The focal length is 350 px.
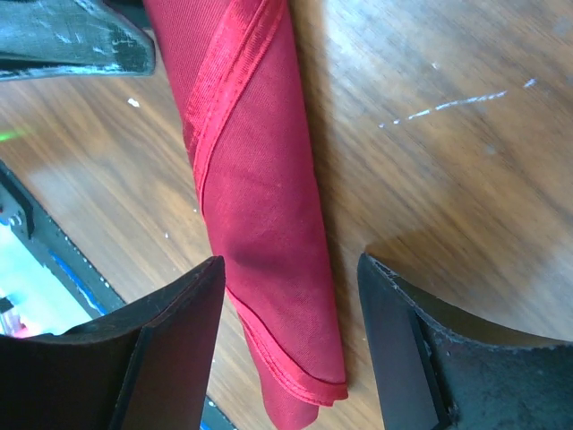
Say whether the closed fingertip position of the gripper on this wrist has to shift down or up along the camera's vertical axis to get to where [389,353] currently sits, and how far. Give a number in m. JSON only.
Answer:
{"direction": "down", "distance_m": 0.021}

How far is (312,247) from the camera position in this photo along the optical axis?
0.144m

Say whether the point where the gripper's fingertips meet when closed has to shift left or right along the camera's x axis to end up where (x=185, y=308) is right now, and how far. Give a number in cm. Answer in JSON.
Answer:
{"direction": "left", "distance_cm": 2.8}

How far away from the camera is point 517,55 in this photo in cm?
9.0

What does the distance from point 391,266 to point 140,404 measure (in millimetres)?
105

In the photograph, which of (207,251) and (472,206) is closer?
(472,206)

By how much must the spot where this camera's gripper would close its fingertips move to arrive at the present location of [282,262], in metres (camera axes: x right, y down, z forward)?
(-0.003, -0.001, -0.004)

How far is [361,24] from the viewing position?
108 millimetres

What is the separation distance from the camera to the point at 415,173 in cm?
12.1

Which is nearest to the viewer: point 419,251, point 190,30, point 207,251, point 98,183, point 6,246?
point 190,30

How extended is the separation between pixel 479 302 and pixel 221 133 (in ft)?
0.371

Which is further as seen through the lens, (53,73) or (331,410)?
(331,410)

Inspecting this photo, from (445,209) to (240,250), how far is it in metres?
0.081

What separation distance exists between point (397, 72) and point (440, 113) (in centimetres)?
1.9

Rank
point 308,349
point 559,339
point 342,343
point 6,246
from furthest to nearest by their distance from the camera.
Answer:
point 6,246
point 342,343
point 308,349
point 559,339

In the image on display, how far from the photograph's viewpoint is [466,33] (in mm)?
94

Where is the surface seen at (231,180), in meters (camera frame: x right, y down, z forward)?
(-0.024, -0.015, 0.134)

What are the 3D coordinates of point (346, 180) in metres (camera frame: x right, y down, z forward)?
(0.021, -0.016, 0.138)

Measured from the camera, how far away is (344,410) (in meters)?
0.217

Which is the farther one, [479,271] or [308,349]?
[308,349]

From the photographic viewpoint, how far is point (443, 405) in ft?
0.220

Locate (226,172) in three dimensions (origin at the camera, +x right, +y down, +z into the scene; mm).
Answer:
(-26, -18, 133)

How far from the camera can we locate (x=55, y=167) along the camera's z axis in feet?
0.965

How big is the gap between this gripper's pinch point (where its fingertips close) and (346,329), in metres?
0.056

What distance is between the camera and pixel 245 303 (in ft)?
0.531

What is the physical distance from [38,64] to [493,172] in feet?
0.491

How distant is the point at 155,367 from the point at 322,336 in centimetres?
9.8
